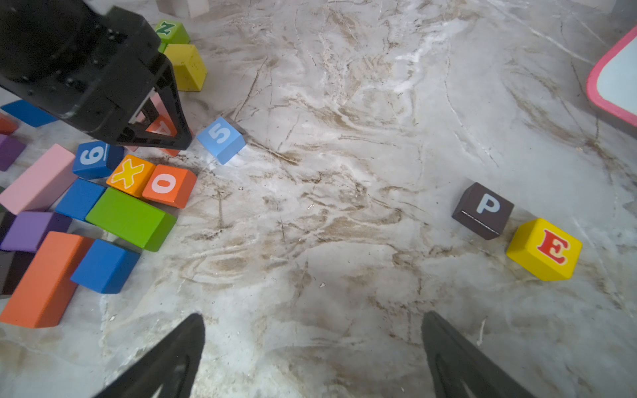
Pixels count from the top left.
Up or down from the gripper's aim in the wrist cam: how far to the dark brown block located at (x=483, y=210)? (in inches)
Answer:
0.2 up
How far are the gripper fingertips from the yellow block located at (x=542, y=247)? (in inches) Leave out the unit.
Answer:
6.5
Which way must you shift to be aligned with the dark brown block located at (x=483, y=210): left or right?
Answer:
right
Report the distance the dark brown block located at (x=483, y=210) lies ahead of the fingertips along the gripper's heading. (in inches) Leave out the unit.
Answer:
3.3
